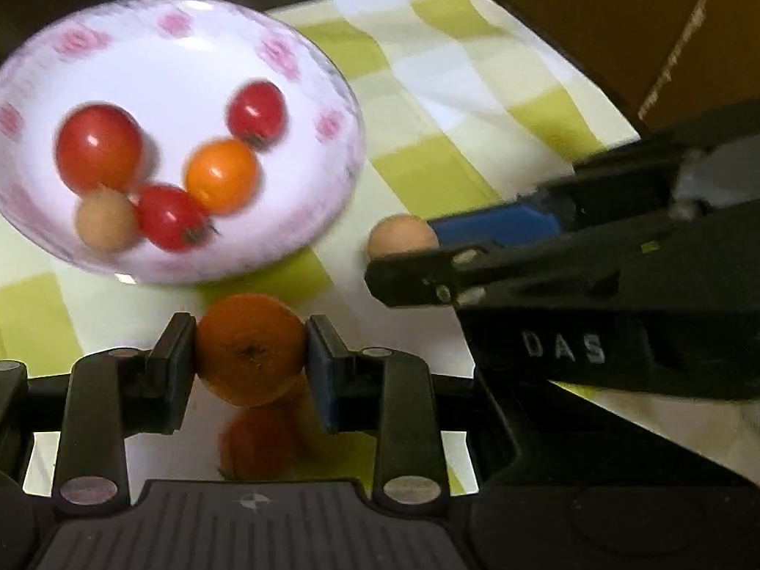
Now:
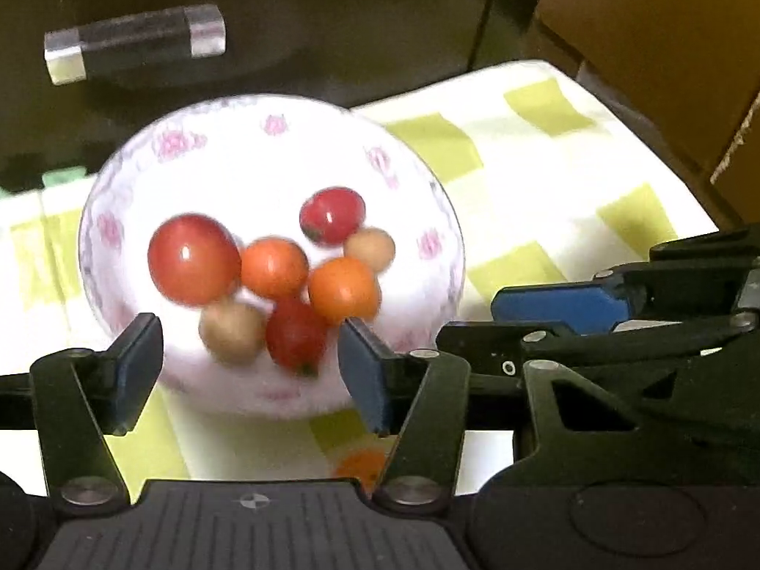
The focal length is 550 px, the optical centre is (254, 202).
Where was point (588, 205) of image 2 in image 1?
[497, 101]
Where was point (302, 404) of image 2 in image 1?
[191, 274]
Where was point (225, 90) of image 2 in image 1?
out of view
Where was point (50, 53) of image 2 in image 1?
out of view
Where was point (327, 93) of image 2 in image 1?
out of view
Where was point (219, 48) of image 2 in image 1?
out of view
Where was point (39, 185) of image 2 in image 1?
out of view
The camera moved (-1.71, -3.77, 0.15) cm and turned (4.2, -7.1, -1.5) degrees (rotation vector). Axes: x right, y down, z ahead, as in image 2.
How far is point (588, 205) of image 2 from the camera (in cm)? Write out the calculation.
In image 1: (497, 101)
Lens distortion: too large to triangulate
Depth ~ 31.0 cm
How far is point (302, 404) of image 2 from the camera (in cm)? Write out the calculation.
In image 1: (191, 274)
Lens distortion: too large to triangulate
Depth ~ 20.8 cm
